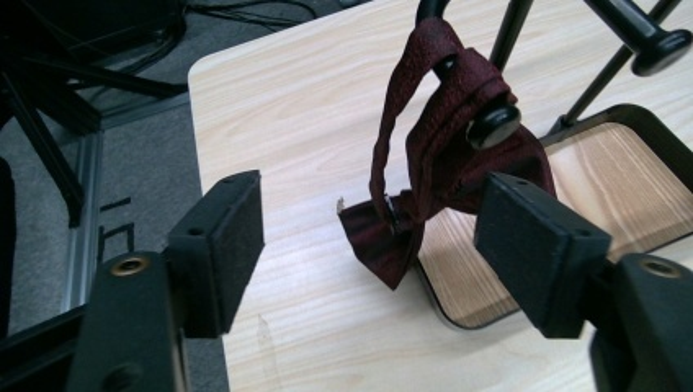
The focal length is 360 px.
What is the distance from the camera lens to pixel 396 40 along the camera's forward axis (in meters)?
0.35

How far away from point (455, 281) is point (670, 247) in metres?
0.15

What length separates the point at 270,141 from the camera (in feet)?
1.06

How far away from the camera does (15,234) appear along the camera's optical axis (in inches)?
41.46

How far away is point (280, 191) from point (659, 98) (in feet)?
1.06

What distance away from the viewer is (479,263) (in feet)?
0.81

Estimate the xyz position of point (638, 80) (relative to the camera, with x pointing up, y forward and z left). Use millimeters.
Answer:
(98, 298, -247)

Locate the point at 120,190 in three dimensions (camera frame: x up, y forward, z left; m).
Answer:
(0.018, 1.075, 0.691)

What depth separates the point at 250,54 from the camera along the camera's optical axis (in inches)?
14.71

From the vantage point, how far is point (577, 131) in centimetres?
26.8

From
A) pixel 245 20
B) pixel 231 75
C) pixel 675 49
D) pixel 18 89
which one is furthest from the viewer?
pixel 245 20

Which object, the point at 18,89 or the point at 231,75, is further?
the point at 18,89

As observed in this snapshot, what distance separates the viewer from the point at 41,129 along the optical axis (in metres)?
0.99

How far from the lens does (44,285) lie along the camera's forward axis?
98.0 cm

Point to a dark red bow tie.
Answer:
[442,154]

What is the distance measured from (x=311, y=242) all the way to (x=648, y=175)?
252 mm

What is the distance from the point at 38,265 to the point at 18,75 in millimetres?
525

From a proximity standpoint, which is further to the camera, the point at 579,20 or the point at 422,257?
the point at 579,20
